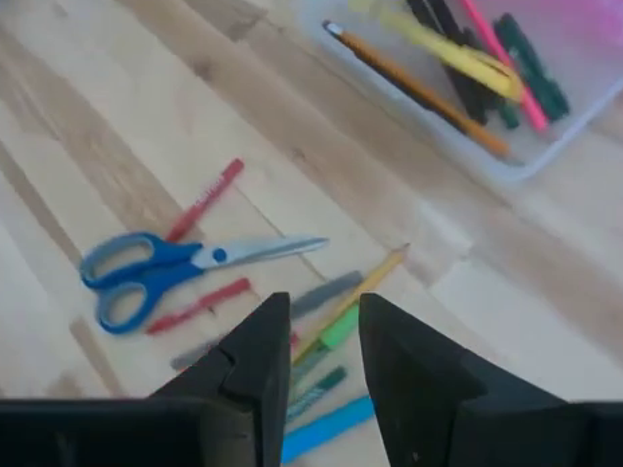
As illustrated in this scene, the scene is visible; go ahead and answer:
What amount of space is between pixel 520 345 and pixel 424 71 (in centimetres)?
20.6

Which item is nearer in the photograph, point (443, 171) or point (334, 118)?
point (443, 171)

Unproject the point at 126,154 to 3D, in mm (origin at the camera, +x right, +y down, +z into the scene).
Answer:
(-162, -69, 373)

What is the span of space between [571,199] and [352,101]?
16.7 centimetres

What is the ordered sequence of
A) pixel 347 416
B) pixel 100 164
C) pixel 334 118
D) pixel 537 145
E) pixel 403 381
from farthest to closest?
pixel 100 164 → pixel 334 118 → pixel 537 145 → pixel 347 416 → pixel 403 381

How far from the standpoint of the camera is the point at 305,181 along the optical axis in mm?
335

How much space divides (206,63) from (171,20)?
0.220ft

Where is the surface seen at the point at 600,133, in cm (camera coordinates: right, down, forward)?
(19.3, -6.7, 30.3)

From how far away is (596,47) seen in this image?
0.309 meters

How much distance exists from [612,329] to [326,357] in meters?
0.174

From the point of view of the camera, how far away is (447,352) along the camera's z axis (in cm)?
7.5

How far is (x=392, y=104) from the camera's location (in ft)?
1.107

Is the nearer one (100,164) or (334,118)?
(334,118)

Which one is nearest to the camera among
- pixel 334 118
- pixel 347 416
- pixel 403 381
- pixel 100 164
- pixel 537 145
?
pixel 403 381

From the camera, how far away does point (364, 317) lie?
3.99 inches

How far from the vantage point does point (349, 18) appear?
0.363 meters

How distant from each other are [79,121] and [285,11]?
0.213 metres

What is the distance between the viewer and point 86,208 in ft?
1.202

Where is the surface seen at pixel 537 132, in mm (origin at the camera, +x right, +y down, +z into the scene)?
(154, -69, 308)

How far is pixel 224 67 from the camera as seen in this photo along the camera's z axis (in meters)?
0.377

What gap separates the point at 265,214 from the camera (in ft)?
1.096

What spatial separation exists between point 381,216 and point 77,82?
32.0 cm

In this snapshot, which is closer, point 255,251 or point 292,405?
point 292,405
